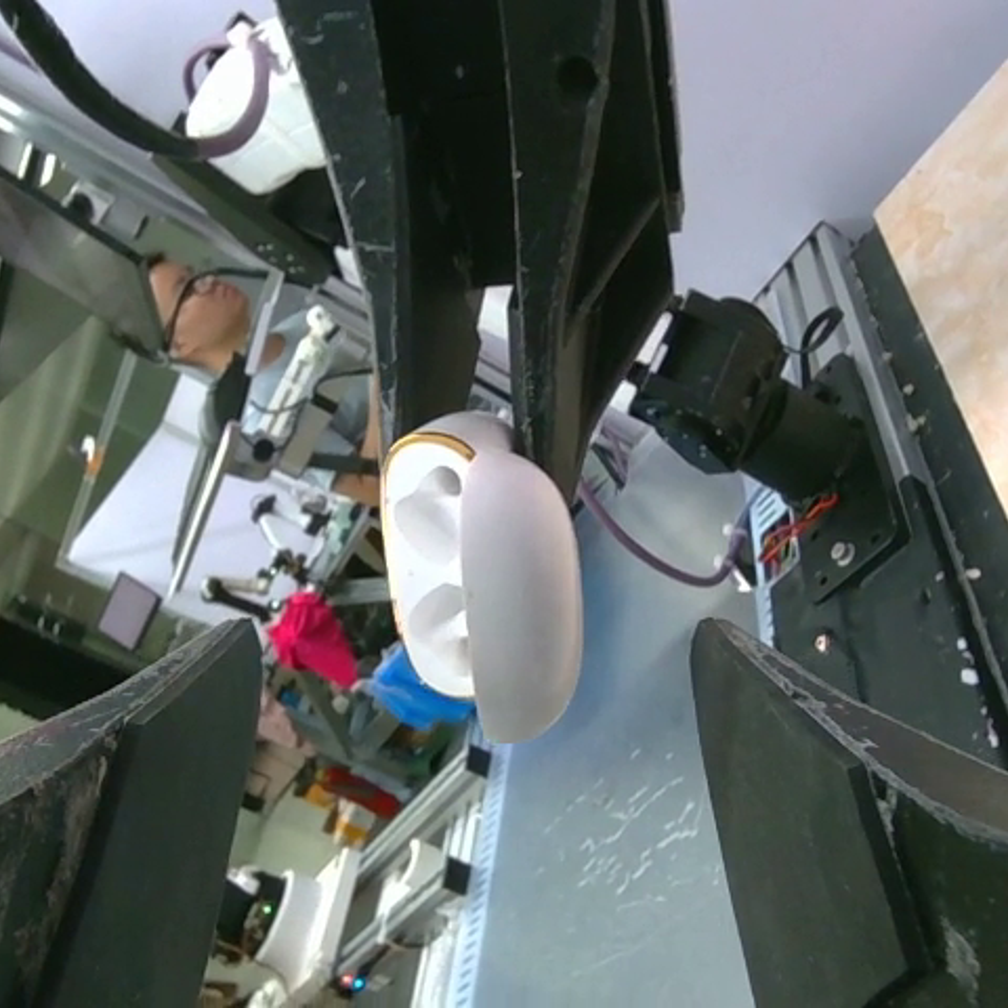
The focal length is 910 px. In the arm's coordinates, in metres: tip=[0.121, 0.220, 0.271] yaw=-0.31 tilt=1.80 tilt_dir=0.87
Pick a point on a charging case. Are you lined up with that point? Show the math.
Charging case: at (477, 523)
Where the gripper would land if it went straight down: (491, 643)
Error right in the image ≈ 0.016 m
Error up in the image ≈ 0.002 m
Image right, in the arm's axes = (cos(yaw), sin(yaw)) = (cos(-0.31), sin(-0.31)) = (0.952, -0.305)
Image up, in the arm's axes = (-sin(yaw), cos(yaw)) = (0.305, 0.952)
Move = error right × image right + error up × image up = 0.016 × (0.952, -0.305) + 0.002 × (0.305, 0.952) = (0.016, -0.003) m
New position = tip + move = (0.121, 0.220) + (0.016, -0.003) = (0.137, 0.217) m
Length of the move = √(0.016² + (-0.003)²) = 0.016 m
Lined up (within 0.02 m)? 0.016 < 0.02, so yes
